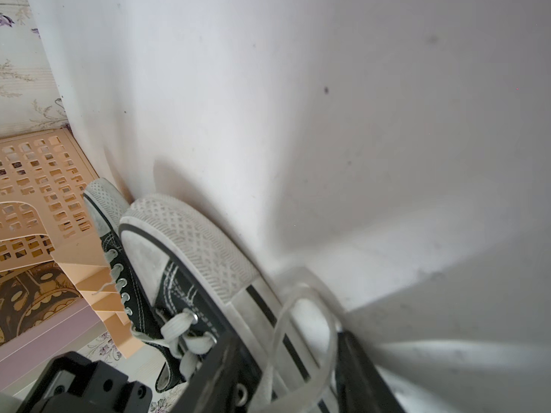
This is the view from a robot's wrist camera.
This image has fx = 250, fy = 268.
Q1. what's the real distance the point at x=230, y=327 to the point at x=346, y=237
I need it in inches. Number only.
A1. 2.8

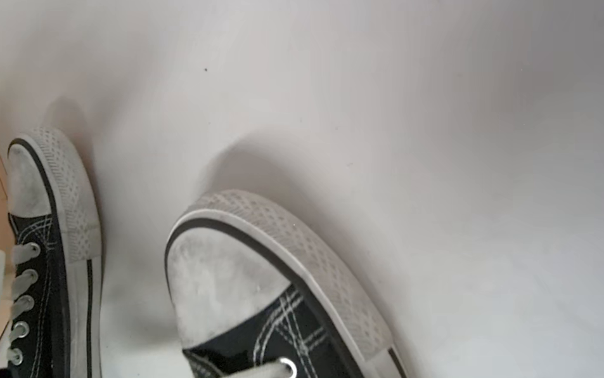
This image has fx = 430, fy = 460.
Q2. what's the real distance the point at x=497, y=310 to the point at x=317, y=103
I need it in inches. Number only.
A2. 3.9

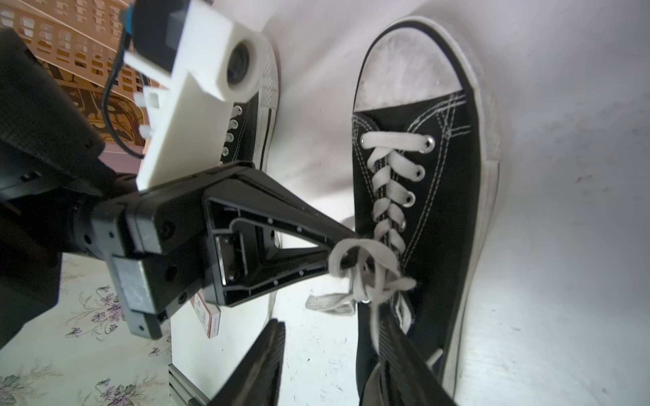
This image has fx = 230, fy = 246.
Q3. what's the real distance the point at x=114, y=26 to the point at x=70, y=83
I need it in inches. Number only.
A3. 5.1

